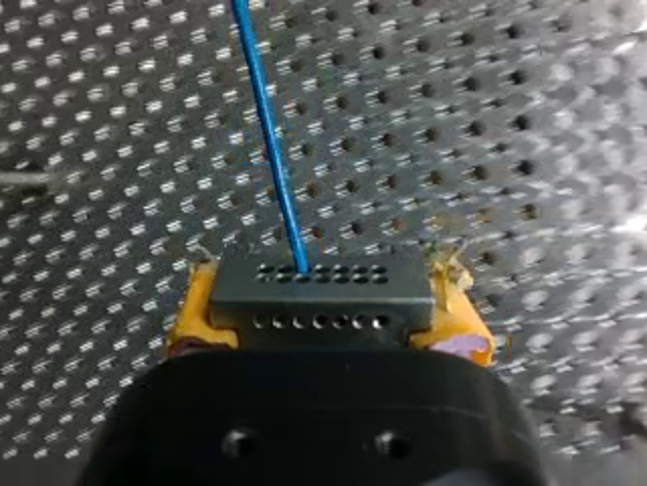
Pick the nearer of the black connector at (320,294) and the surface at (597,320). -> The black connector at (320,294).
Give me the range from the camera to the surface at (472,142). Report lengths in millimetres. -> 276 mm.
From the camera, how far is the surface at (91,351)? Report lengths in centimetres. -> 32.5 cm.
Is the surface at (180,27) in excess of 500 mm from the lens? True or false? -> False.
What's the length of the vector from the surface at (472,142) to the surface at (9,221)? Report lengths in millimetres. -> 244 mm.
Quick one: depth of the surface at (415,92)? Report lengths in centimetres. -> 27.9 cm.
